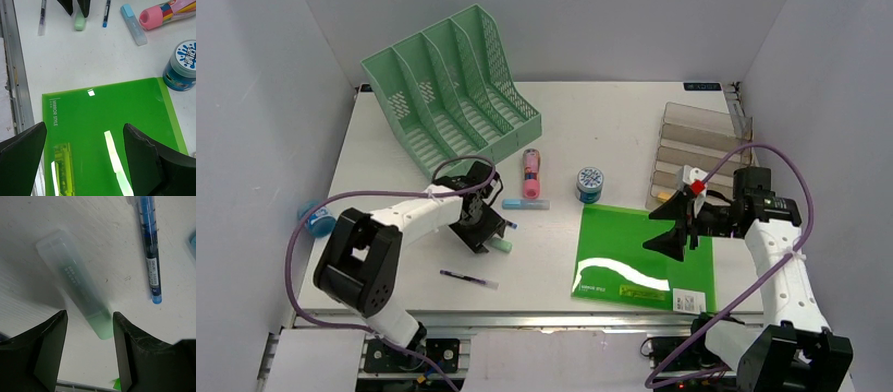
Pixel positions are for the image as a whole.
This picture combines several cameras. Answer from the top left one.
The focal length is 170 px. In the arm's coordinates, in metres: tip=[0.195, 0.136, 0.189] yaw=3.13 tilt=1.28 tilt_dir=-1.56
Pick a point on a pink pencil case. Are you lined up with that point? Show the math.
Pink pencil case: pixel (171, 11)
Spot straight below the gripper: (96, 154)
Error right in the image ≈ 0.163 m
Error up in the image ≈ 0.284 m
Image right, in the arm's axes = (cos(yaw), sin(yaw)) = (cos(3.13), sin(3.13)) = (-1.000, 0.012)
Image up, in the arm's axes = (-sin(yaw), cos(yaw)) = (-0.012, -1.000)
Move = error right × image right + error up × image up = 0.163 × (-1.000, 0.012) + 0.284 × (-0.012, -1.000) = (-0.166, -0.282) m
Goal = tip + move = (0.195, 0.136) + (-0.166, -0.282) = (0.029, -0.146) m
Length of the move = √((-0.166)² + (-0.282)²) = 0.327 m
Lined up (within 0.02 m)? 0.327 ≥ 0.02, so no
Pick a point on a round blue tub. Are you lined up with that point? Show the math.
Round blue tub: pixel (188, 64)
Spot straight below the gripper: (96, 154)
Error right in the image ≈ 0.154 m
Error up in the image ≈ 0.129 m
Image right, in the arm's axes = (cos(yaw), sin(yaw)) = (cos(3.13), sin(3.13)) = (-1.000, 0.012)
Image up, in the arm's axes = (-sin(yaw), cos(yaw)) = (-0.012, -1.000)
Move = error right × image right + error up × image up = 0.154 × (-1.000, 0.012) + 0.129 × (-0.012, -1.000) = (-0.156, -0.127) m
Goal = tip + move = (0.195, 0.136) + (-0.156, -0.127) = (0.039, 0.009) m
Length of the move = √((-0.156)² + (-0.127)²) = 0.201 m
Lined up (within 0.02 m)? 0.201 ≥ 0.02, so no
